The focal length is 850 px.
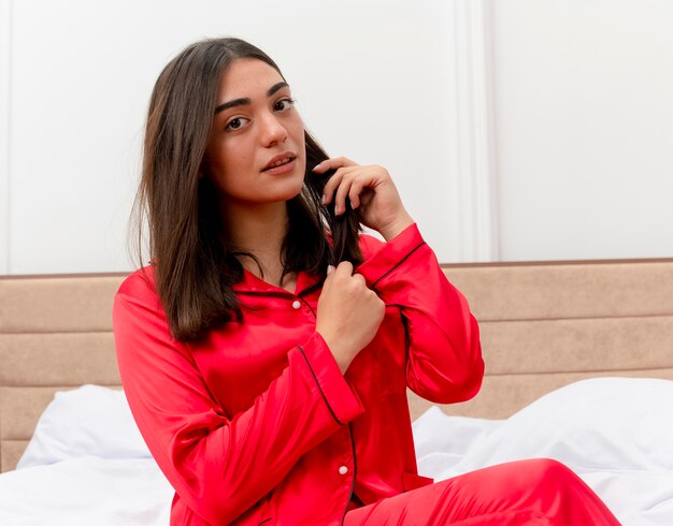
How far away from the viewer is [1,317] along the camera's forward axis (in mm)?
2842

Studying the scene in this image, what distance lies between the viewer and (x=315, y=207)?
1.58m

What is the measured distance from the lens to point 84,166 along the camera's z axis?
299 cm

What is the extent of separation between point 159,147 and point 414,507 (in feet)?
2.33

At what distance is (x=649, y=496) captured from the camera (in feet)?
5.86

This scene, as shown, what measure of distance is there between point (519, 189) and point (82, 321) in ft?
5.07

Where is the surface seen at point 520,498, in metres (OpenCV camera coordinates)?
(0.24, 0.30, 1.09)

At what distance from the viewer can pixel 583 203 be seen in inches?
115

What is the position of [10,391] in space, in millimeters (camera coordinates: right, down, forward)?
(-1086, 428, 2830)

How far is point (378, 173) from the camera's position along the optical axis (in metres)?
1.50

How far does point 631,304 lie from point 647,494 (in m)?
1.05

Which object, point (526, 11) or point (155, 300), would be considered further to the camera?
point (526, 11)

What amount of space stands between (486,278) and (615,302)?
42cm

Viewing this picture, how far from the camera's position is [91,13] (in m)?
2.99

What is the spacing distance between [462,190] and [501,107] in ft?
1.06

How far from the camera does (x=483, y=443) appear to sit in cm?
229

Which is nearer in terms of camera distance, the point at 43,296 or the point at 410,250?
the point at 410,250

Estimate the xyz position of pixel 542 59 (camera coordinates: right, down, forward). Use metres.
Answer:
(0.71, -0.70, 2.93)

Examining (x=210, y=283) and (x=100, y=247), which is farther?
(x=100, y=247)

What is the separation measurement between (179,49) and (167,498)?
5.33 feet

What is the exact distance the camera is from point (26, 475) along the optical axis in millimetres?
2172
